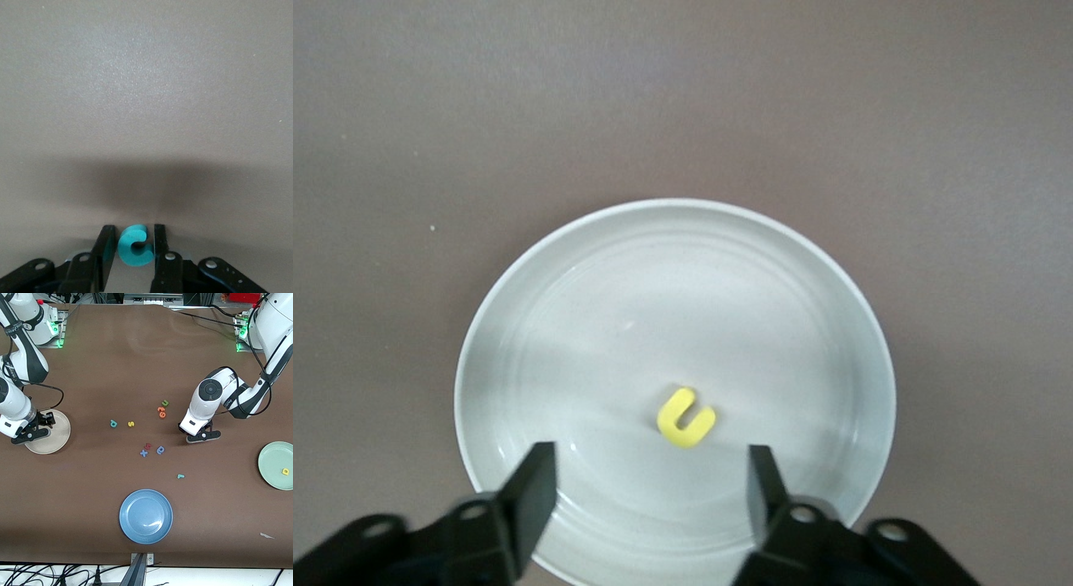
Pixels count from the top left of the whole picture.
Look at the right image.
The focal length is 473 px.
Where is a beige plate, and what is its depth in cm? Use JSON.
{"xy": [648, 489], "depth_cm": 24.3}
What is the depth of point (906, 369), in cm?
23.6
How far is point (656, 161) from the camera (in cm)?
21.4
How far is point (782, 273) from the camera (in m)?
0.214
